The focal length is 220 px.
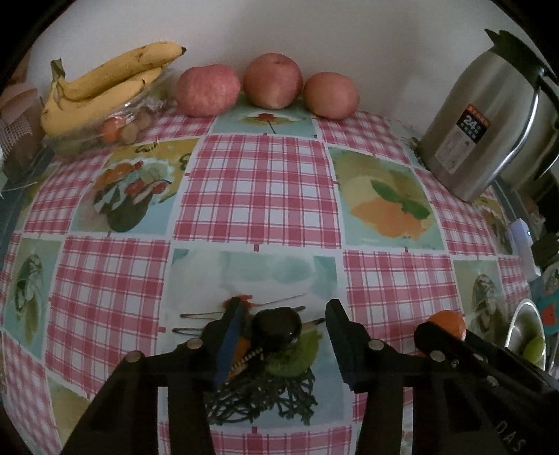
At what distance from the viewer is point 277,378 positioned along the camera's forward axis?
0.109 meters

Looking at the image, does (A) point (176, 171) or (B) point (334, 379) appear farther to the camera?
(A) point (176, 171)

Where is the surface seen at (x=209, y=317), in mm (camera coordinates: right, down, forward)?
(-45, 43, 120)

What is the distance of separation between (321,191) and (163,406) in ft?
0.647

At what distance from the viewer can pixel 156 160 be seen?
170 millimetres

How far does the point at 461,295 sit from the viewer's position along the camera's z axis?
14.9cm

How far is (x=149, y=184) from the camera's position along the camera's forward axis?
0.156 metres

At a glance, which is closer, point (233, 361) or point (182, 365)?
point (182, 365)

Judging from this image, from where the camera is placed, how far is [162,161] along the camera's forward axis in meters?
0.169

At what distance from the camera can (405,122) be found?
28.7cm

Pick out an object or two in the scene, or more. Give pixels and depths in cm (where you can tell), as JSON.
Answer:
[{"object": "steel thermos jug", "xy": [489, 116]}, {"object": "checked tablecloth", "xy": [258, 195], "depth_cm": 16.3}, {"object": "held orange", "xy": [448, 320], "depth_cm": 10.1}, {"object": "small dark round fruit", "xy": [277, 331], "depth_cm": 10.6}, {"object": "green fruit", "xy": [534, 346]}]

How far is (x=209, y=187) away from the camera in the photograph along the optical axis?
0.529ft

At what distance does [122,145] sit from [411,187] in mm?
332

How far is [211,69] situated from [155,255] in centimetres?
20.9

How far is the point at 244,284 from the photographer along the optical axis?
0.133m

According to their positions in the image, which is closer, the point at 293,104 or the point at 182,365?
the point at 182,365

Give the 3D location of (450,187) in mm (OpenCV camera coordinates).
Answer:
(224, -79, 215)

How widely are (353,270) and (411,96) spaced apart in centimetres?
32.6
